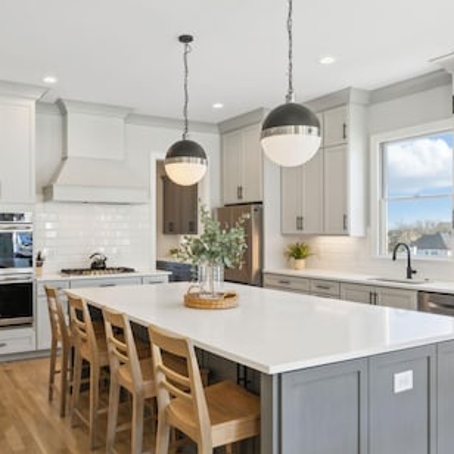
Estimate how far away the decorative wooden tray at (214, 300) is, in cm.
301.6
